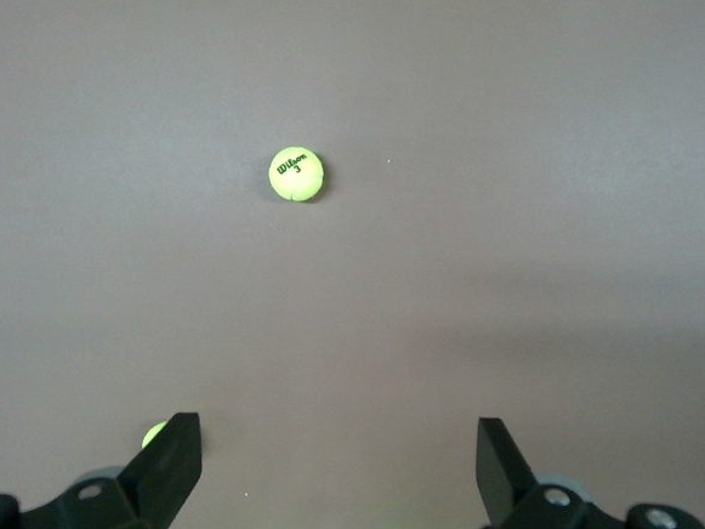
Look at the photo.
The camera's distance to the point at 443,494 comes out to 69.6 cm.
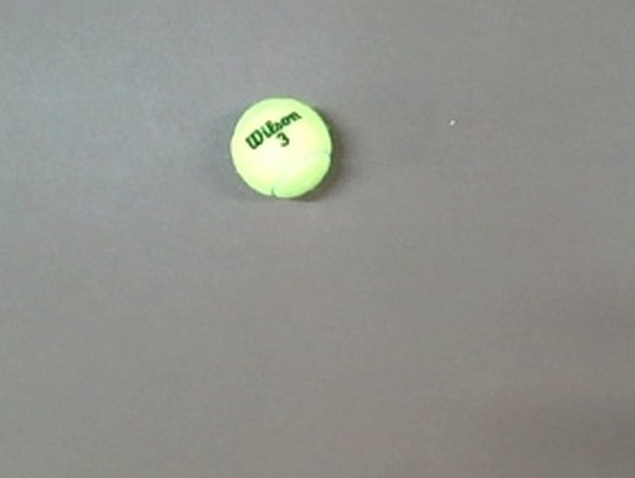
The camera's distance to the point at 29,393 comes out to 68.2 cm.
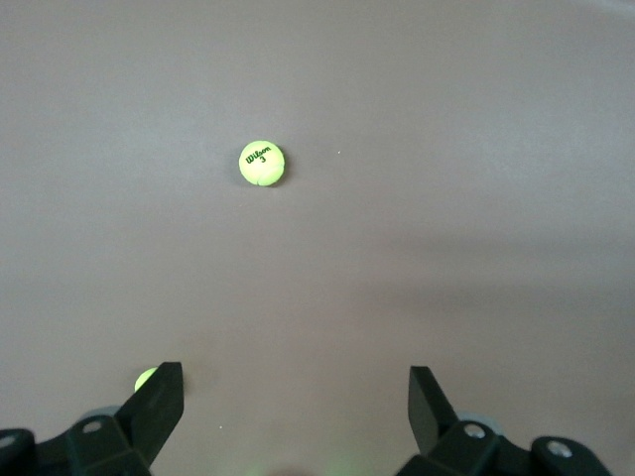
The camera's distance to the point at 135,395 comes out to 12.6 cm.
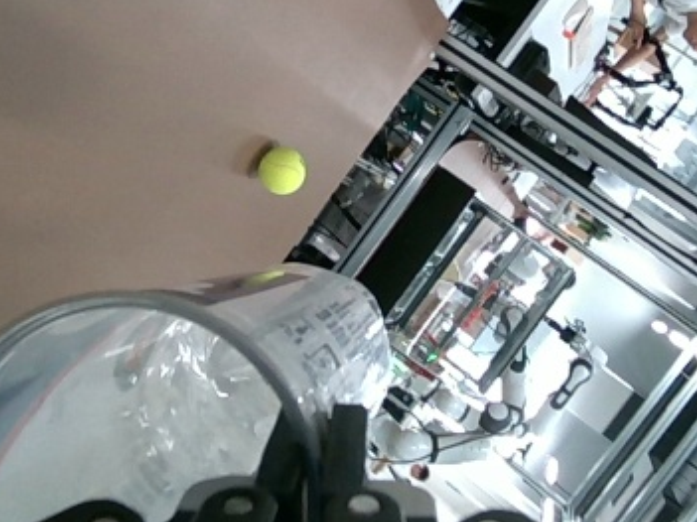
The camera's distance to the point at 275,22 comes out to 88.7 cm.
